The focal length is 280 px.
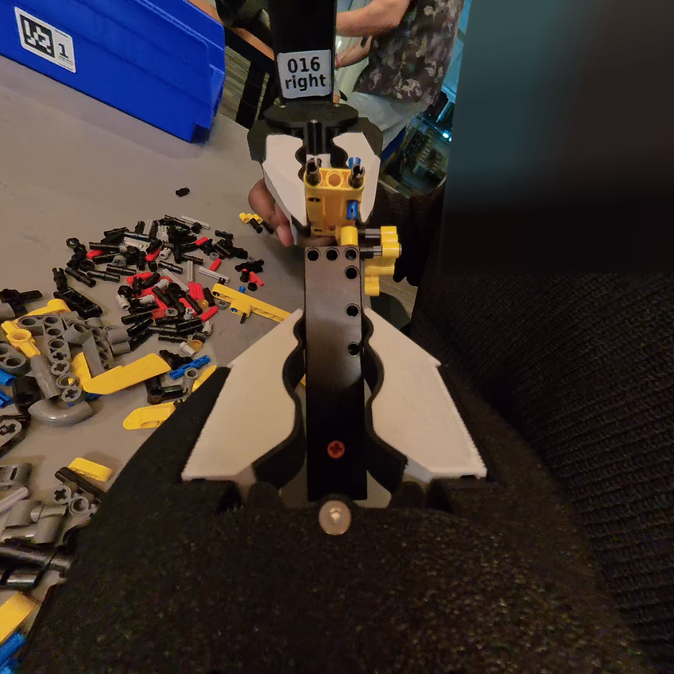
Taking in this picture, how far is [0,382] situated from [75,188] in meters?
0.17

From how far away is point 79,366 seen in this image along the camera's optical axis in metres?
0.14

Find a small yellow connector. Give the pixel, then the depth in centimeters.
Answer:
[381,262], 14.3 centimeters

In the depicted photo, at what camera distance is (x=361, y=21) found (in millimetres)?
1138

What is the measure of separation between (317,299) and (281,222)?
123 mm

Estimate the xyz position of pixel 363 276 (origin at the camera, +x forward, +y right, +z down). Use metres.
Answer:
(0.138, 0.013, -0.030)

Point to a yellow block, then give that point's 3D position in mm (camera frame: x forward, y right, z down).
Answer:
(334, 198), at (119, -1, -58)

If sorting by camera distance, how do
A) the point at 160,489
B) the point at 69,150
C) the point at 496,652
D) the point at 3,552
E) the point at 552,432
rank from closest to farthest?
1. the point at 496,652
2. the point at 160,489
3. the point at 3,552
4. the point at 552,432
5. the point at 69,150

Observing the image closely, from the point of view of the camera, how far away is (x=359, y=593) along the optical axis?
4.3 centimetres

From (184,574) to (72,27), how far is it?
1.506 ft

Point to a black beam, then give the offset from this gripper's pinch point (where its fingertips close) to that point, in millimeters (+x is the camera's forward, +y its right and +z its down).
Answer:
(334, 383), offset (-37, -1, 33)

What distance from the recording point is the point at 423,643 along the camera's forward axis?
0.127ft

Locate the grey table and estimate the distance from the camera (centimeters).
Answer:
(73, 175), 22.7 centimeters

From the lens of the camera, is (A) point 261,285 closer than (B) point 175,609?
No

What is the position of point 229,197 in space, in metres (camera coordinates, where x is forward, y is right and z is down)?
(0.323, -0.123, -0.159)

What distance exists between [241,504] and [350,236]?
0.354 ft

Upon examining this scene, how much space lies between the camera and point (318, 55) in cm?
20.4

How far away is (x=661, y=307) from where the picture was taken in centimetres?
14.1

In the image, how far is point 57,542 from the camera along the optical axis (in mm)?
105

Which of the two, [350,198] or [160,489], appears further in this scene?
[350,198]

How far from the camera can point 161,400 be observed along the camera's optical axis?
0.498 feet
